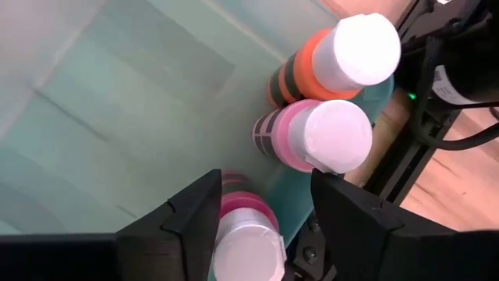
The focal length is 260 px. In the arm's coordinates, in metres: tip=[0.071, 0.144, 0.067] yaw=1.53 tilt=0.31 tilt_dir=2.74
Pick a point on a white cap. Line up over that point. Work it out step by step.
White cap: pixel (355, 58)
Spot straight below the gripper: (250, 156)
Gap right in the image ≈ 0.026 m
Gap up in the image ≈ 0.049 m
Image right, in the arm's axes = (cos(yaw), sin(yaw)) = (cos(1.53), sin(1.53)) = (0.041, 0.999)
Image up, in the arm's axes = (-sin(yaw), cos(yaw)) = (-0.999, 0.041)
Move = gap right × image right + gap up × image up = 0.026 × (0.041, 0.999) + 0.049 × (-0.999, 0.041) = (-0.048, 0.028) m
Goal = tip + move = (0.071, 0.144) + (-0.048, 0.028) = (0.023, 0.172) m
Length of the move = √((-0.048)² + 0.028²) = 0.056 m
Lined up before moving (within 0.02 m)? 0.056 ≥ 0.02, so no
